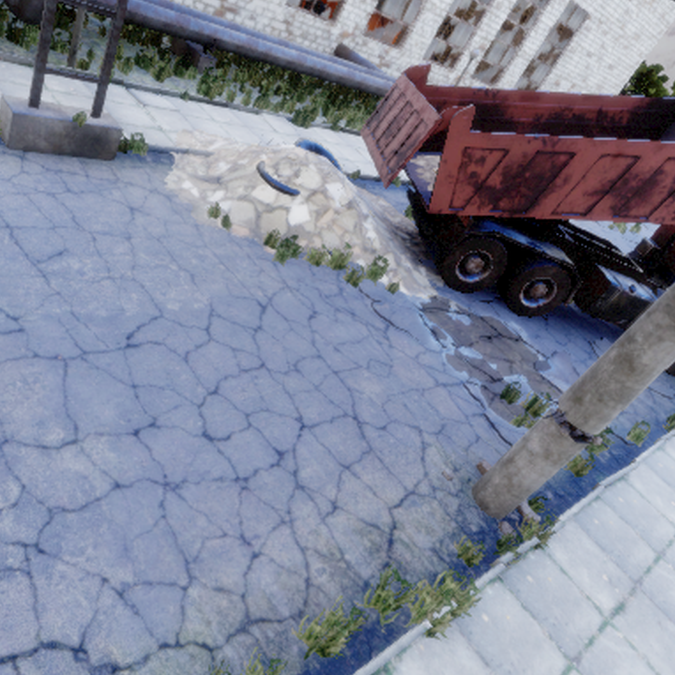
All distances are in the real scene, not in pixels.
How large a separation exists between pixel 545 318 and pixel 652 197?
10.3 ft

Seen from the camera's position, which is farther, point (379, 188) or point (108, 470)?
point (379, 188)

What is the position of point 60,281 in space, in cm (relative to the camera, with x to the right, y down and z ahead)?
(-332, -67, 640)

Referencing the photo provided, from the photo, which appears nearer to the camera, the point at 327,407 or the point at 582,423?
the point at 582,423

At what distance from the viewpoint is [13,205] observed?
23.1ft

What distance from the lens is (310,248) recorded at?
33.5 feet

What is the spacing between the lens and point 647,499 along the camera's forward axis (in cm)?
915

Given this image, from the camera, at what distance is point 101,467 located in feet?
15.8

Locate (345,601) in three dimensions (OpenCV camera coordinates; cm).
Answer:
(4, 236, 507)

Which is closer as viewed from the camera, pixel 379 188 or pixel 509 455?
pixel 509 455

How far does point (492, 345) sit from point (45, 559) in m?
8.56

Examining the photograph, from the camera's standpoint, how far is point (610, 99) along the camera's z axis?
506 inches

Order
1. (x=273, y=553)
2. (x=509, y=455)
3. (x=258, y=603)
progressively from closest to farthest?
(x=258, y=603) → (x=273, y=553) → (x=509, y=455)

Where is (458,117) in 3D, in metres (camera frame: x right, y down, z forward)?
(1.90, -3.57, 9.55)

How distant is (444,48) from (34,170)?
128ft

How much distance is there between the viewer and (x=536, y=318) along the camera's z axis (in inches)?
510

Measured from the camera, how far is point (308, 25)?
22.3 metres

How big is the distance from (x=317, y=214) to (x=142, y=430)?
6.08 m

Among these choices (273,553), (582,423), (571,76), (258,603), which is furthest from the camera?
(571,76)

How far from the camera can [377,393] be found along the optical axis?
7830 millimetres

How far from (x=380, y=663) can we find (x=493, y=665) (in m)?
1.35

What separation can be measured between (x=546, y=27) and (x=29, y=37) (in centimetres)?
2920

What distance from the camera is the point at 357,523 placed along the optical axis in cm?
585
